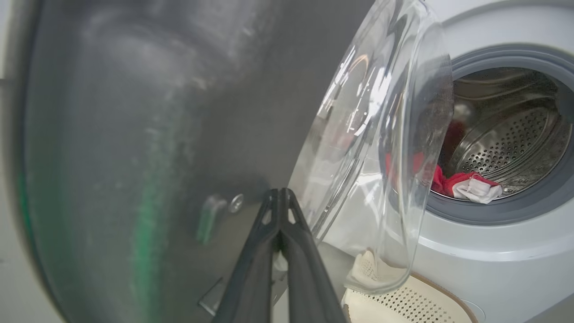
1. Tell me the depth offset from point <502, 214> to point <467, 297>. I need it in mm.
71 mm
2. Seen from the camera, which is farther off, point <516, 34> or point <491, 246>?
point <491, 246>
3. How far is point <524, 290> from me, looking through this camera? I need it in mm.
430 mm
4. What distance separates point <524, 258> from the camera? I need it in mm.
414 mm
5. please estimate depth for point <506, 22>
I need it in mm.
295 mm
6. How far is point <506, 22> to point <502, 214>? I need it in mm.
365 mm
7. How far does point <491, 246> sit from point <467, 297>? I need it in mm.
153 mm
